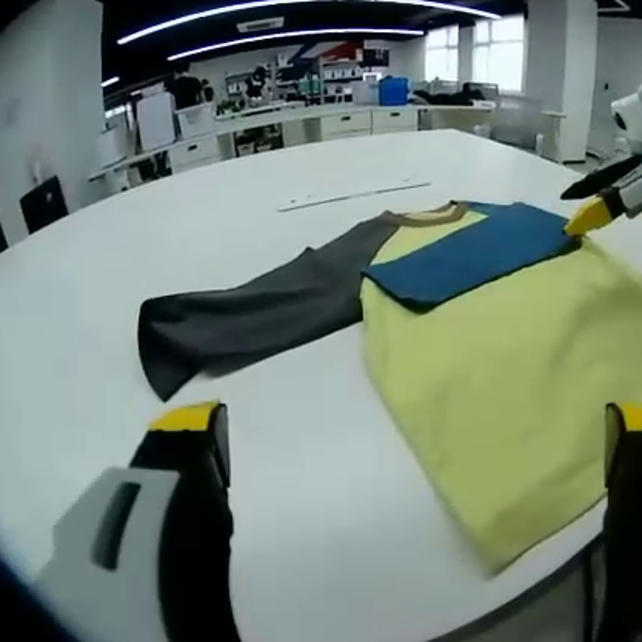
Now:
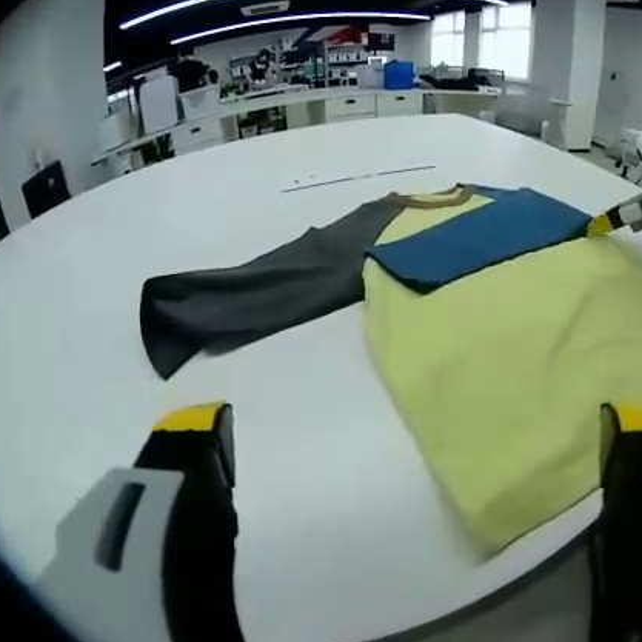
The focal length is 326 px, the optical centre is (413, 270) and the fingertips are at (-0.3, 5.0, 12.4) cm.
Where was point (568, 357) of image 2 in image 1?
[567, 370]
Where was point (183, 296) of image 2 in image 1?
[181, 317]
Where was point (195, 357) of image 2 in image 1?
[194, 378]
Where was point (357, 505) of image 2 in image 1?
[361, 522]
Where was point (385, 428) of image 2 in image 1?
[387, 447]
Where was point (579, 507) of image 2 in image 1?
[585, 517]
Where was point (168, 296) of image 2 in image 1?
[166, 317]
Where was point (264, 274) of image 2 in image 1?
[260, 296]
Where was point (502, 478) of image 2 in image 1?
[507, 492]
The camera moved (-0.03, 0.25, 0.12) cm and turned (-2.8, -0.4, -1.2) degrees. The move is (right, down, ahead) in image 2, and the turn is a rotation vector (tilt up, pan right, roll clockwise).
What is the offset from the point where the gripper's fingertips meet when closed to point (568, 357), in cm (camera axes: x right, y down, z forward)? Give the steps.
In image 1: (567, 370)
Lens distortion: too large to triangulate
Depth ~ 23.5 cm
Right of the camera ~ 12.5 cm
Down from the camera ~ 7.1 cm
Offset = (right, down, depth) - fingertips = (12.5, 7.1, 23.5) - (-0.3, 5.0, 12.4) = (12.8, 2.1, 11.1) cm
If I closed now, would that point be between the fingertips? no
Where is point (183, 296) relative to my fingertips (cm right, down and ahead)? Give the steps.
In image 1: (181, 317)
Lens distortion: too large to triangulate
Depth ~ 25.5 cm
Right of the camera ~ -22.1 cm
Down from the camera ~ 2.5 cm
Offset = (right, down, depth) - fingertips = (-22.1, 2.5, 25.5) - (-0.3, 5.0, 12.4) = (-21.8, -2.5, 13.1) cm
If I closed now, would that point be between the fingertips? no
